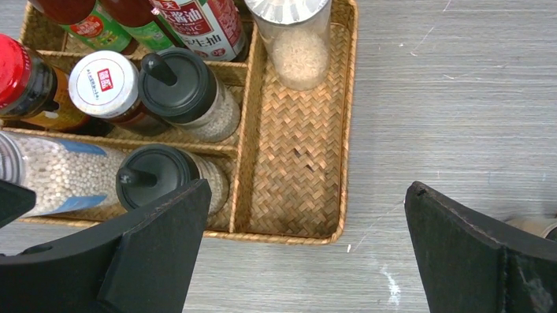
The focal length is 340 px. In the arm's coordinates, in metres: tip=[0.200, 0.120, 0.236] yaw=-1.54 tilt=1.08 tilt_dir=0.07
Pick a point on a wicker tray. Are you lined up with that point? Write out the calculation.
Wicker tray: at (281, 158)
Where the gripper would land, going straight down: (320, 207)
Offset right in the image ~ -0.042 m
Offset up in the image ~ 0.053 m
Image right, in the arm's axes = (cos(yaw), sin(yaw)) = (cos(-1.54), sin(-1.54)) = (0.031, -1.000)
Image up, in the arm's axes = (-sin(yaw), cos(yaw)) = (1.000, 0.031)
Move = offset right * image right + offset up * image up = -0.042 * (0.031, -1.000) + 0.053 * (1.000, 0.031) = (0.052, 0.044) m
New position = tip + move = (0.200, 0.120) + (0.052, 0.044) = (0.252, 0.164) m
Distance to move = sqrt(0.052**2 + 0.044**2) = 0.068 m
Lined up (within 0.02 m)? 0.068 >= 0.02, so no
